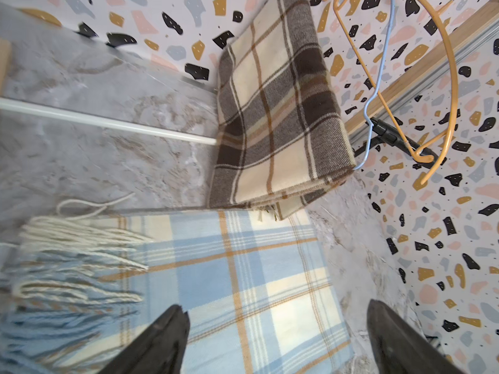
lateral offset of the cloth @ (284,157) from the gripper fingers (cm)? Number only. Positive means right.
1.1

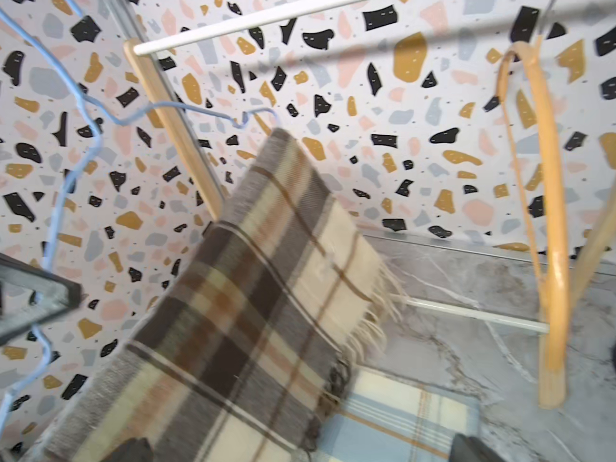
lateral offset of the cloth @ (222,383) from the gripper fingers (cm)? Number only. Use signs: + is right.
-7.9

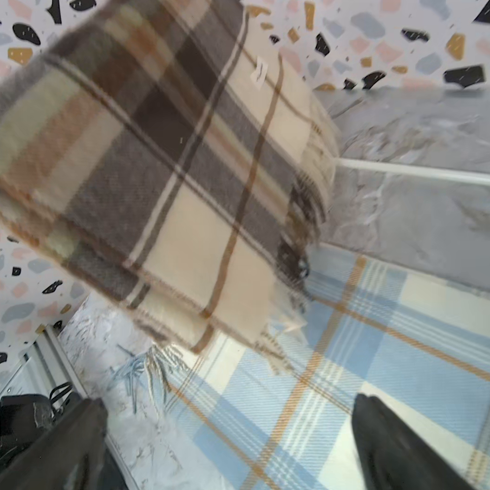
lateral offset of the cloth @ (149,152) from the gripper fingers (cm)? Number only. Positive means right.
-5.7

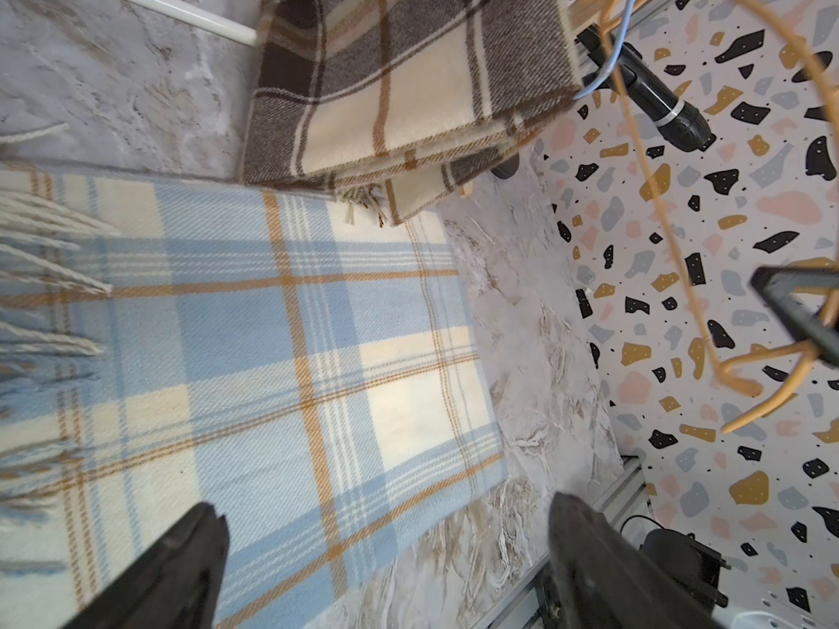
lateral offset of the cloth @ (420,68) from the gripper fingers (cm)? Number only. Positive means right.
2.2

